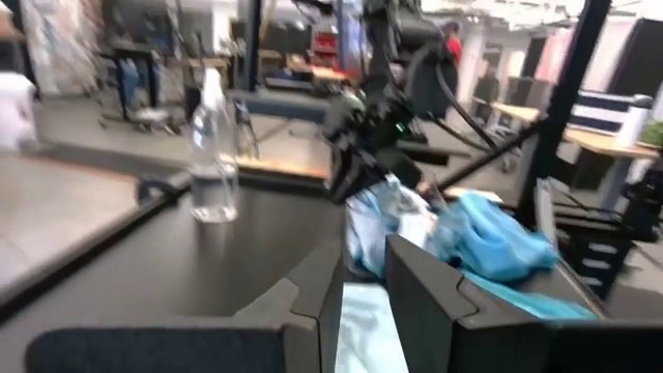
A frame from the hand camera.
Question: What is the Euclidean distance between point 149,85 and point 219,258, in metres?
Answer: Somewhere around 4.73 metres.

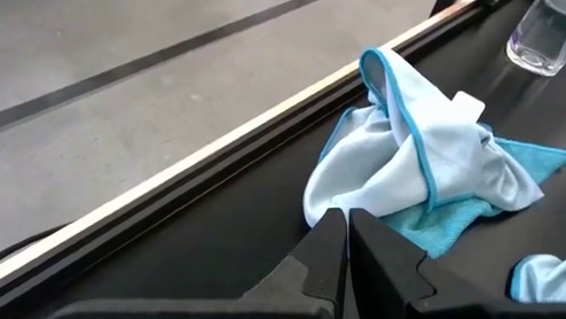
Question: What is the Euclidean distance between point 86,85 and point 34,95, in metres?
Answer: Somewhere around 0.18 metres.

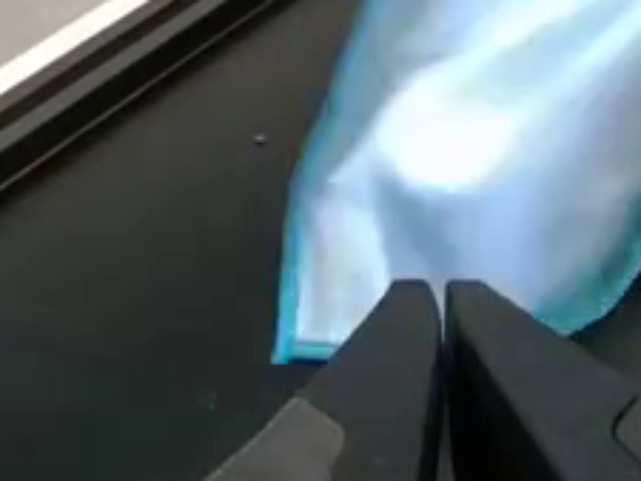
Question: What is the Euclidean distance between point 499,436 and point 69,118, in metres?
Answer: Somewhere around 0.28 metres.

